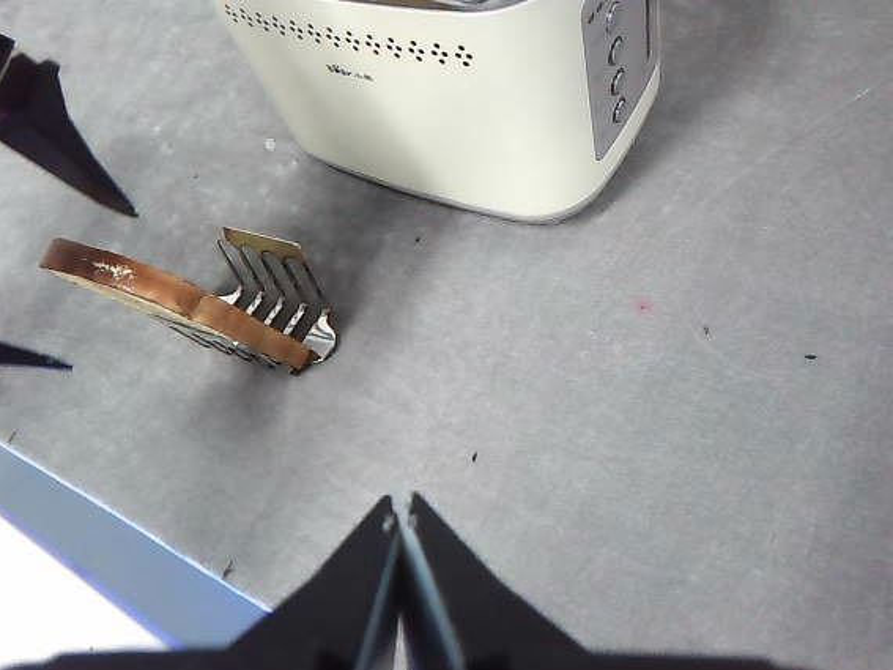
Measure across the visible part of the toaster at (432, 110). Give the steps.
True size ~ 24.0 cm
Endpoints: (277, 110), (648, 110)
Size in pixels = 648 - 277 = 371 px
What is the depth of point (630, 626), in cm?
34.7
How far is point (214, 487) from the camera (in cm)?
45.5
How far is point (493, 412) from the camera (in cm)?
41.7
